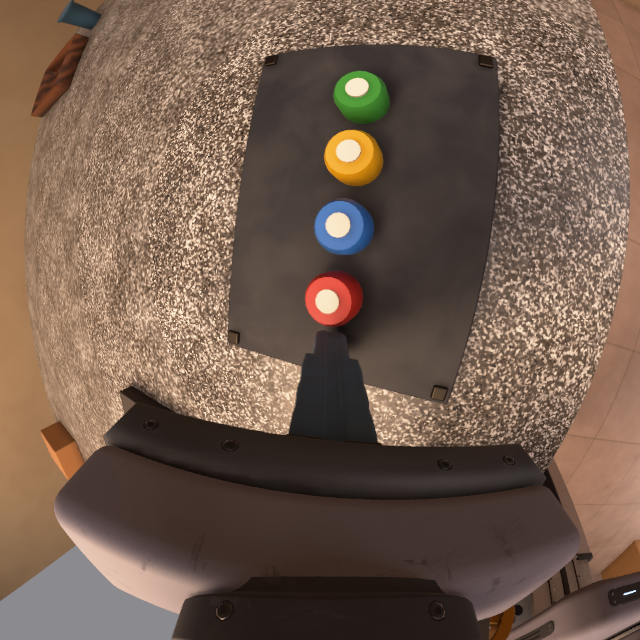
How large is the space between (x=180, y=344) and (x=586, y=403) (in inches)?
58.17

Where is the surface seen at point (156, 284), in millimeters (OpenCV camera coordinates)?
(-203, -44, 312)

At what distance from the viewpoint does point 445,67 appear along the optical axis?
5.44 inches

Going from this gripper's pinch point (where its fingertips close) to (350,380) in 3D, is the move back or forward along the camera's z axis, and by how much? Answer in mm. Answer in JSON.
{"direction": "back", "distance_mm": 73}

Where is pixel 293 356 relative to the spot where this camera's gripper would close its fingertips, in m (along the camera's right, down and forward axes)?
(-0.028, 0.011, 0.028)

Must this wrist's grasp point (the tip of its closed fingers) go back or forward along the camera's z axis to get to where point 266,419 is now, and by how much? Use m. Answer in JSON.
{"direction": "forward", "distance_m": 0.086}

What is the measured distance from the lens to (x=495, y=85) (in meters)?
0.13

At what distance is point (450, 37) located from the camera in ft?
0.47

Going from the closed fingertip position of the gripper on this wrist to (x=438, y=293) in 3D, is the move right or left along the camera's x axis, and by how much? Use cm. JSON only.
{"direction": "right", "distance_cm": 7.5}

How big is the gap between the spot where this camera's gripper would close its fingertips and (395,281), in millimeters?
67

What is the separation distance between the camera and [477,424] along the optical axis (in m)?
0.21

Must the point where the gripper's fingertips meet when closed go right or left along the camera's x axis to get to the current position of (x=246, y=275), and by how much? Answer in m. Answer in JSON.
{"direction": "left", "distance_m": 0.069}

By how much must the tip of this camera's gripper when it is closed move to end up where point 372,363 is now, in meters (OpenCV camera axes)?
(0.033, 0.013, 0.005)

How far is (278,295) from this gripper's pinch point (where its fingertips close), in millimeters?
59

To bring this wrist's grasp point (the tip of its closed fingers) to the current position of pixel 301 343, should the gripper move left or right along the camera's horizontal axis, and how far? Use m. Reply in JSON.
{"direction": "left", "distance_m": 0.021}

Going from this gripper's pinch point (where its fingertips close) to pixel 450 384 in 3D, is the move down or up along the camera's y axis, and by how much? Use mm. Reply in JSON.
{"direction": "down", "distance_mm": 28}

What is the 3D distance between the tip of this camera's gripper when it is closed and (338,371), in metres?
0.07

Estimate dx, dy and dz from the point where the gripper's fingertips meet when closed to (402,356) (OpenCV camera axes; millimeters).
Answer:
(54, 7, -5)

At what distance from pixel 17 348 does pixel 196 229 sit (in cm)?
170.1

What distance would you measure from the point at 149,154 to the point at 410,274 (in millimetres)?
347
